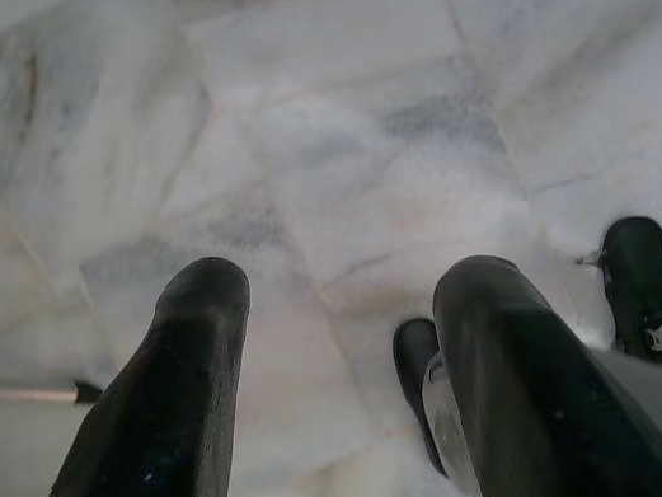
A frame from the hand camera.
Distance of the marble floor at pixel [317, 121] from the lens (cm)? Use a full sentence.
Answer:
The z-distance from the camera to the marble floor at pixel [317, 121] is 59.2 centimetres.
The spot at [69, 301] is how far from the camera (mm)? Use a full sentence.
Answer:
The spot at [69, 301] has a depth from the camera of 589 millimetres.
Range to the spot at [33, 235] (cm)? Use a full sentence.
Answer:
The spot at [33, 235] is at a depth of 59.1 centimetres.
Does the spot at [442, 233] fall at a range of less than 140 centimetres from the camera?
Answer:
Yes.
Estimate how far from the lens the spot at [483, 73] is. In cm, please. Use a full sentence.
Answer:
The spot at [483, 73] sits 59.6 centimetres from the camera.
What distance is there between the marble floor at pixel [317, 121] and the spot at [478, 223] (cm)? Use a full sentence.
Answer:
The estimated distance from the spot at [478, 223] to the marble floor at pixel [317, 121] is 21.8 centimetres.
